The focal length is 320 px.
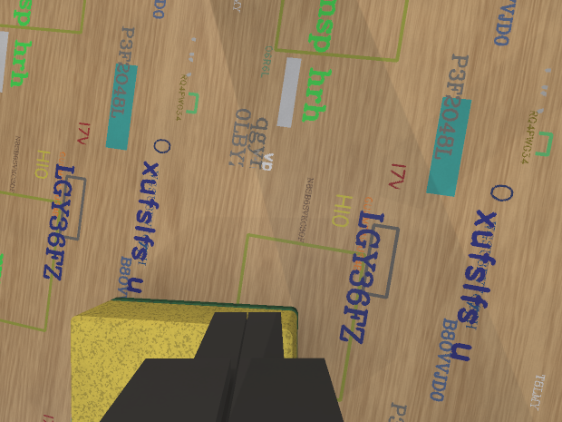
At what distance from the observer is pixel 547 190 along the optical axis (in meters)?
0.161

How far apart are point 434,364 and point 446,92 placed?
14.3 centimetres

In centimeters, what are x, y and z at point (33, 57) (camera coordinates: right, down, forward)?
(-15.4, -9.6, 19.8)

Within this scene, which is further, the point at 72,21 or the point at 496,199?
the point at 72,21

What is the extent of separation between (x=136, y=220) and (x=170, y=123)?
61 mm

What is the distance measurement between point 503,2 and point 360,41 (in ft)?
0.235

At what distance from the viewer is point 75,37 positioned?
194 mm

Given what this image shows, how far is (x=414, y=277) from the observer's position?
0.170 metres

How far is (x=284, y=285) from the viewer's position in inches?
7.08

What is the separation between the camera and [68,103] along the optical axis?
19.5 cm

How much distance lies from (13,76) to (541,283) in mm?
327

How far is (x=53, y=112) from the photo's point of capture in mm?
197

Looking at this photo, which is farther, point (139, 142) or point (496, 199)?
point (139, 142)

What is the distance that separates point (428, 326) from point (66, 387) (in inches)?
8.73

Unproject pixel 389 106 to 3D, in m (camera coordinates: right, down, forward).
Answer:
(0.057, -0.055, 0.170)

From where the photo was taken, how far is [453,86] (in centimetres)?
16.6

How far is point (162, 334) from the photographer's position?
152mm

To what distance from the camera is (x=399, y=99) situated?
16.9cm

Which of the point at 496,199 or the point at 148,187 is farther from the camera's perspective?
the point at 148,187

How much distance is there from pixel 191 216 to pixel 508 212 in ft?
0.558

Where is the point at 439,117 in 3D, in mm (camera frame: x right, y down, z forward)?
(82, -49, 167)
